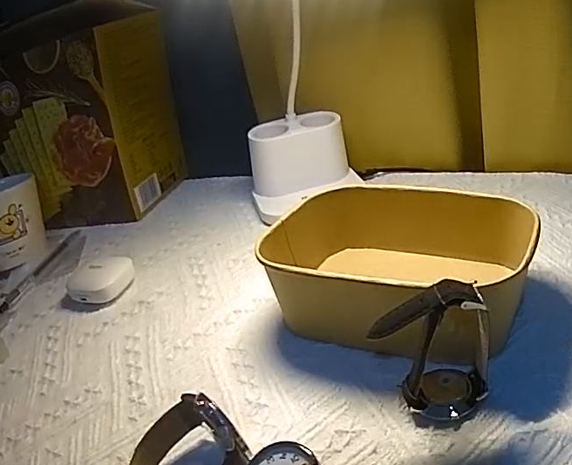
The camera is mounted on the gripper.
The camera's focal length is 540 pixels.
From the viewpoint of this shot, is point (486,345) under 0.1 metres away? -> no
Find the distance between point (428,398) and the camera. In meters, please. A rough figure will do. -> 0.26
Estimate the camera's range to the black watch near (444,387). In meters, please. A rough figure will do. -> 0.26
depth check: point (566,198) beyond point (269,464)? -> yes
